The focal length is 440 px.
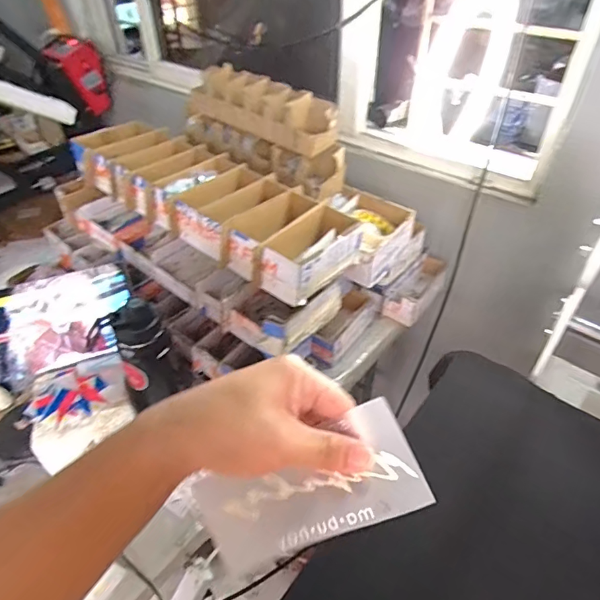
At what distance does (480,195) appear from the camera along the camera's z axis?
2.845 ft

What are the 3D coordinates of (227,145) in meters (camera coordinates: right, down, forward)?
(-0.159, -0.340, 0.975)

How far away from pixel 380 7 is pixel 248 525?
3.245 ft

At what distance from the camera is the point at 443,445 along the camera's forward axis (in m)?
0.608

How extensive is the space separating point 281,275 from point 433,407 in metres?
0.293

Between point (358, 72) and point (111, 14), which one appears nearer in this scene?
point (358, 72)

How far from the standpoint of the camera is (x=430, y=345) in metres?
1.075

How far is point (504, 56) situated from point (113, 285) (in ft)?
3.937

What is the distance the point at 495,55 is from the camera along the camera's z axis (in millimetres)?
1254

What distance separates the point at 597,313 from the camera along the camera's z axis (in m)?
0.888

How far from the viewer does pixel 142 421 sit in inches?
10.74

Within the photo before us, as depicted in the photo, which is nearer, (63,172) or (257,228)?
(257,228)

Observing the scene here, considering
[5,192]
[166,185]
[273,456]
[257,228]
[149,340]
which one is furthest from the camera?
[5,192]

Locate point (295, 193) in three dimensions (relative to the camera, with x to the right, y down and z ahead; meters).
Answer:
(-0.009, -0.186, 0.781)

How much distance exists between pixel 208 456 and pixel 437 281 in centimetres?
85.0

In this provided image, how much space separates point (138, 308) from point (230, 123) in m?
0.502

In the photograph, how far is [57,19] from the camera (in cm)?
175.7

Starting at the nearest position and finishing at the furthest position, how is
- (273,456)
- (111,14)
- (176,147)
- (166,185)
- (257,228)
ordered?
(273,456) → (257,228) → (166,185) → (176,147) → (111,14)

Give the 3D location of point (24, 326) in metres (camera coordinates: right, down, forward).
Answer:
(-0.476, 0.046, 0.770)

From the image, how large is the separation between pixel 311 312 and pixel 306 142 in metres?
0.328

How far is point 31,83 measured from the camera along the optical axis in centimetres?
164.3

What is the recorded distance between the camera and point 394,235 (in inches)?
32.44

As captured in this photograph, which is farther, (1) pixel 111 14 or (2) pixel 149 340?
(1) pixel 111 14
